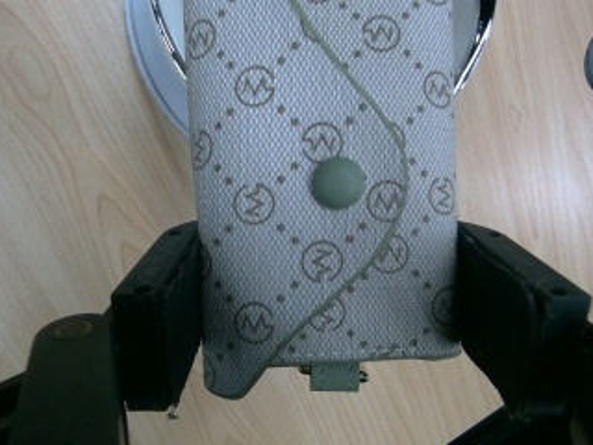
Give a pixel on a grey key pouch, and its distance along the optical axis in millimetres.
column 323, row 186, 77 mm
